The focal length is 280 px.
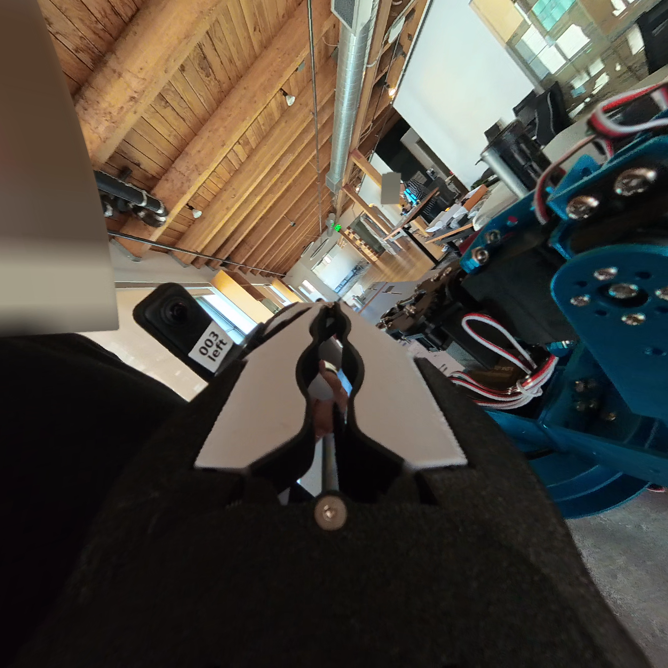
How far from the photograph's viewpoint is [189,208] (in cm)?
388.2

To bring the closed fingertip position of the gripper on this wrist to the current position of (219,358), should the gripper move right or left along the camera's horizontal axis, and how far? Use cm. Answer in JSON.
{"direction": "left", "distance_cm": 10.6}

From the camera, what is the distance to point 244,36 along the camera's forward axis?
265.1cm

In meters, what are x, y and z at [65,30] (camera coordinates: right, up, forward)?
(-1.600, 1.805, 1.668)

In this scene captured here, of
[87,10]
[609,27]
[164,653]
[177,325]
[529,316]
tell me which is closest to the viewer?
[164,653]

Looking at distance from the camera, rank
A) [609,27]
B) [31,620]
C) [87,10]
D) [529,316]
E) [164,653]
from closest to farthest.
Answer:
[164,653] → [529,316] → [31,620] → [87,10] → [609,27]

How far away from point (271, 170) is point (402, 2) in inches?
111.07

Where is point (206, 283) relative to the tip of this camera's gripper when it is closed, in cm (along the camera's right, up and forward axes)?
(-206.3, 80.7, 437.1)

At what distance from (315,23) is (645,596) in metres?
4.494

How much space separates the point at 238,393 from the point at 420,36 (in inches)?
274.55

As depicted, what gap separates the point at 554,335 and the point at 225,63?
3871 millimetres

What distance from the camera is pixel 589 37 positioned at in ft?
10.663

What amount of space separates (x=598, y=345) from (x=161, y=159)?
3910mm

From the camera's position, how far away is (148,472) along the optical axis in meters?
0.062

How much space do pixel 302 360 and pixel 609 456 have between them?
0.134 meters

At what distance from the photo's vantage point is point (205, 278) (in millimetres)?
4630

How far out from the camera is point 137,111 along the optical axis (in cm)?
203.3

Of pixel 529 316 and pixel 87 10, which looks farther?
pixel 87 10

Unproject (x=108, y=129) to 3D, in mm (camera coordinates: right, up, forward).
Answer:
(-1600, 1449, 1984)

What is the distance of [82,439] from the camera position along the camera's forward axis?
0.675 feet

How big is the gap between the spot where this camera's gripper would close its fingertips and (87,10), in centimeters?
287.4

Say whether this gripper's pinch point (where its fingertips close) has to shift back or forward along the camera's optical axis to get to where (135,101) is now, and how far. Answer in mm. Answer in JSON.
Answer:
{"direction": "forward", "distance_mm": 1814}

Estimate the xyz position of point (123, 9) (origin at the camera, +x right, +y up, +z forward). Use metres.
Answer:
(-1.367, 2.106, 1.821)

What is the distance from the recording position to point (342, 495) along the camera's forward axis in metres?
0.056

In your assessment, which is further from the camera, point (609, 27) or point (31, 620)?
point (609, 27)

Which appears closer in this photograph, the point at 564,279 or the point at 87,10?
the point at 564,279

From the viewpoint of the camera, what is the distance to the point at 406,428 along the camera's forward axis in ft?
0.236
